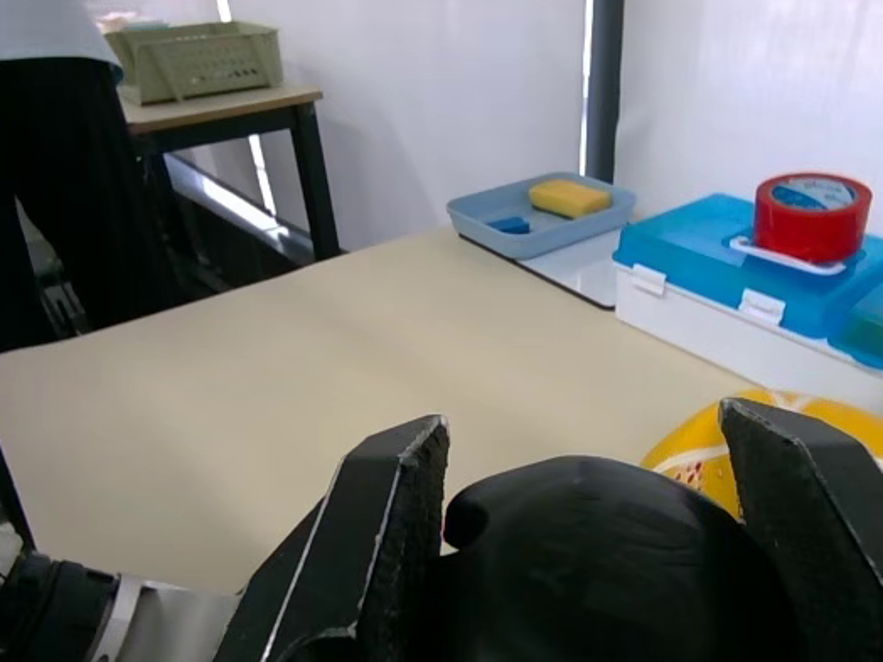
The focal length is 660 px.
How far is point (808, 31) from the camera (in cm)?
79.7
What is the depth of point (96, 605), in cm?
28.2
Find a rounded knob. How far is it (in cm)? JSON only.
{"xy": [604, 630], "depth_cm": 6.6}
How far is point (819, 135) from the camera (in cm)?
83.3
